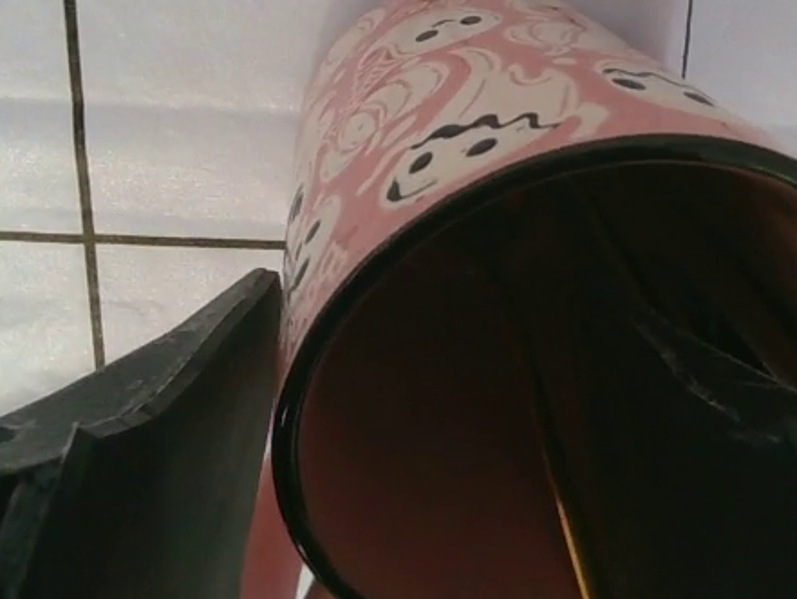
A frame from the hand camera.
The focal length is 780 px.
Where does the ghost-patterned pink cup at [441, 123] sit laterally compared with the fingertips in inches?
right 0.1
